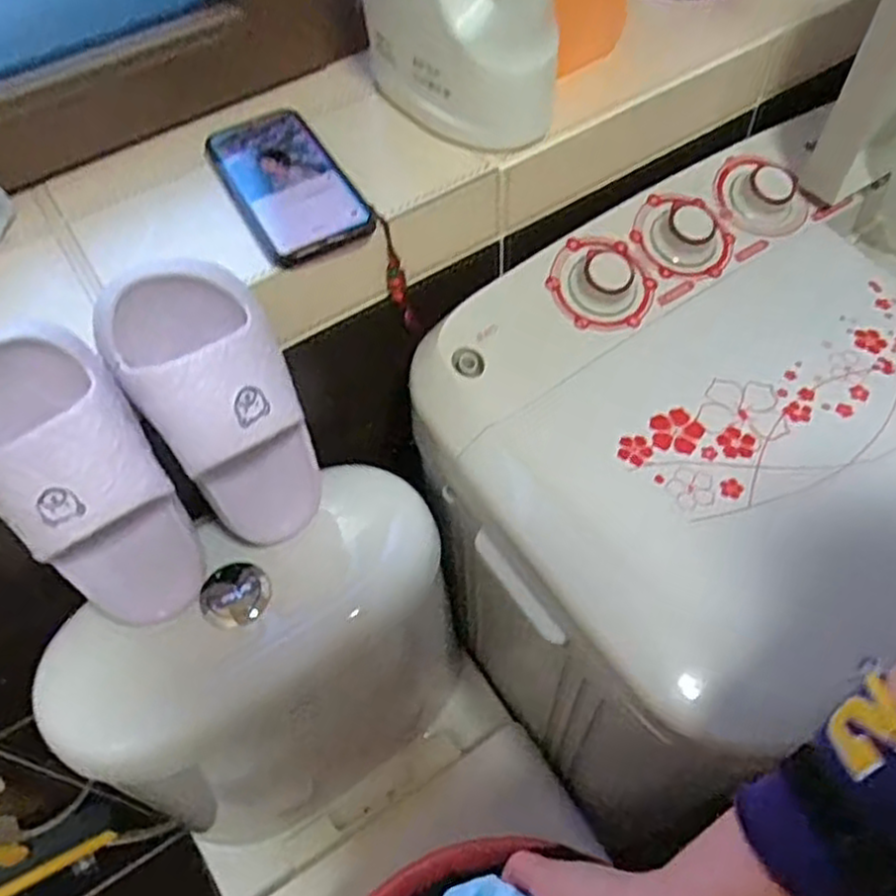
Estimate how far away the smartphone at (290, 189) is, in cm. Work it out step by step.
Edges: (250, 119), (329, 252)
True size across the line of sight ≈ 11.6 cm
Apparent size = √((329 − 250)² + (252 − 119)²) = 155 px
Focal length ≈ 750 px
Depth = focal length × true size ÷ apparent size = 750 × 11.6 ÷ 155 = 56.1 cm
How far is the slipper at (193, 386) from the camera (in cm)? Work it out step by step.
Edges: (134, 269), (307, 525)
True size across the line of sight ≈ 21.7 cm
Apparent size = √((307 − 134)² + (525 − 269)²) = 309 px
Depth = focal length × true size ÷ apparent size = 750 × 21.7 ÷ 309 = 52.7 cm
